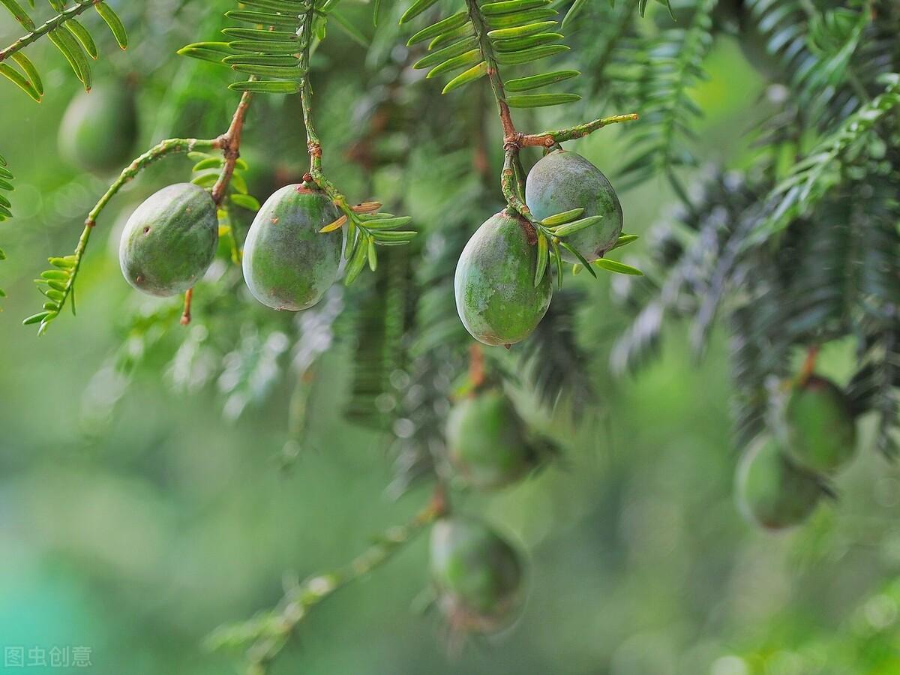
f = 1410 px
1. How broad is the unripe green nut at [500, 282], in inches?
0.8 in.
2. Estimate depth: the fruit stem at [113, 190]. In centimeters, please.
31.8 cm.
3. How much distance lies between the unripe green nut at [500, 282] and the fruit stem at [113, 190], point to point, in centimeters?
9.1 cm.
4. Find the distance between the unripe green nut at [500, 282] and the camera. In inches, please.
11.7 in.
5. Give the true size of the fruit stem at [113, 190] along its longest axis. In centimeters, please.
5.5 cm.
